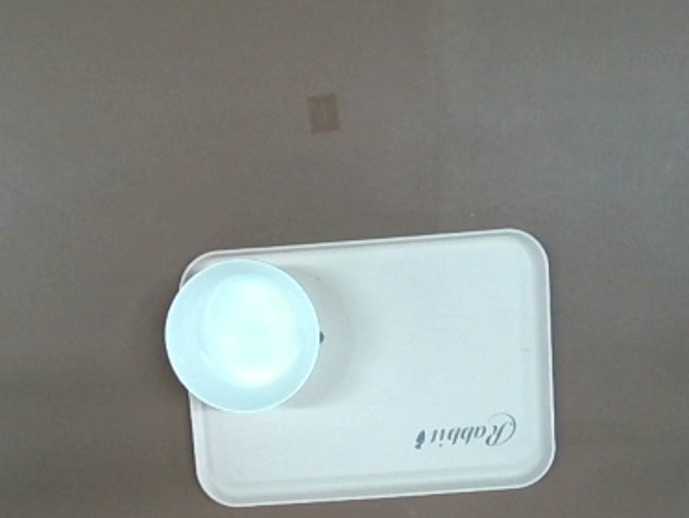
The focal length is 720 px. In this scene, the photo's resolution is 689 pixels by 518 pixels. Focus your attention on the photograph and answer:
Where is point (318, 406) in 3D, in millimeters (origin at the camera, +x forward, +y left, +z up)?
(603, 23, -125)

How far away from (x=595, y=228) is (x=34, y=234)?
46.9 centimetres

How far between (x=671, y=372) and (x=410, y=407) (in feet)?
0.728

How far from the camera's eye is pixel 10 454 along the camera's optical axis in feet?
1.926

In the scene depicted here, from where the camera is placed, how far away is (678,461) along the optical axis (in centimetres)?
62.4

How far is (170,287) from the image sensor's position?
594 mm

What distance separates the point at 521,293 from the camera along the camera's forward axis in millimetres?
611

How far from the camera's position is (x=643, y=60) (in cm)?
61.5

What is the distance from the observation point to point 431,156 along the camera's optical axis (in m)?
0.606

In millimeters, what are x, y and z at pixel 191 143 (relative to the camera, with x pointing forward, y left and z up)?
(594, 128, 95)

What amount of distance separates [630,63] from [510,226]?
0.527ft

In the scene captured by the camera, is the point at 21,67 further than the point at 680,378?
No

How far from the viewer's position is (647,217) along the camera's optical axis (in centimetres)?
61.8

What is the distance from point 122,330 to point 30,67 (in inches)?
9.05

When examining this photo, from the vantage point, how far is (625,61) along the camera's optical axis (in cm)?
61.4

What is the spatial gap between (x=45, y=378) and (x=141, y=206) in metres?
0.170

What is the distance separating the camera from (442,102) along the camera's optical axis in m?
0.606

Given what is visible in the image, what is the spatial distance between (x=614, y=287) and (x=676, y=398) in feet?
0.362

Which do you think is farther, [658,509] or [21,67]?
[658,509]

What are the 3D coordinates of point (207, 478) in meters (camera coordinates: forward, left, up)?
(0.598, 0.118, -0.189)
